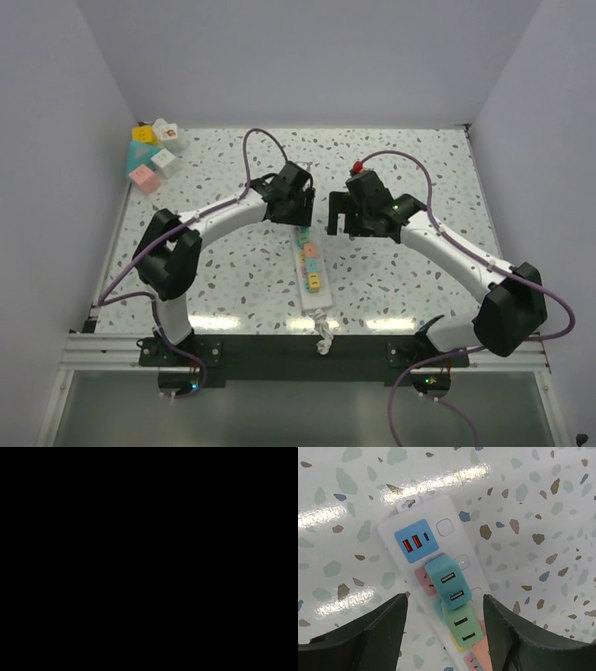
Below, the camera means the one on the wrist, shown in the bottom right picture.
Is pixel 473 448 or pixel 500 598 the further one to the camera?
pixel 500 598

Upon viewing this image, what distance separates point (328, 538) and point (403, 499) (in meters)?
0.087

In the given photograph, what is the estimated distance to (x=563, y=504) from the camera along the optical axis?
26.5 centimetres

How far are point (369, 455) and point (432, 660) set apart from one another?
0.833ft

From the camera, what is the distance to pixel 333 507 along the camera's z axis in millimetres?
207

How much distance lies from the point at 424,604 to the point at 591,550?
25.6 centimetres

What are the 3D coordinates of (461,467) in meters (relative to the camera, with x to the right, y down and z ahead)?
(0.016, -0.101, 0.226)

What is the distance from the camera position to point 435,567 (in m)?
0.187

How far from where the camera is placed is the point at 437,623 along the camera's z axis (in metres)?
0.227

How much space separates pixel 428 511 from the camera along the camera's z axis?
0.202 m

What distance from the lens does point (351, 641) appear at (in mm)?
69

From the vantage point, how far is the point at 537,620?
295mm

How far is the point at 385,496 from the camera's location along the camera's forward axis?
0.215 meters

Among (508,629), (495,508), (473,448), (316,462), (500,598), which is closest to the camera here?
(508,629)

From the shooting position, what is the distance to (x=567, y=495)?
26.3 centimetres

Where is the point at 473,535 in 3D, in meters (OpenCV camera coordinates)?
(0.032, -0.028, 0.245)

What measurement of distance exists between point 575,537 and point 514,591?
4.66 inches

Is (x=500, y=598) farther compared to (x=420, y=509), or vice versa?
(x=500, y=598)

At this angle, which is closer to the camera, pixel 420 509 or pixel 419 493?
pixel 420 509

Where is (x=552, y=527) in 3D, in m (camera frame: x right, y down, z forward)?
(0.143, -0.043, 0.268)

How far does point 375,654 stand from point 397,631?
0.112ft

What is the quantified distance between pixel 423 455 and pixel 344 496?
0.300 feet

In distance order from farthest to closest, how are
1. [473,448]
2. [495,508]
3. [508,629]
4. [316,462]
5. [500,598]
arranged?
[500,598] → [495,508] → [473,448] → [316,462] → [508,629]
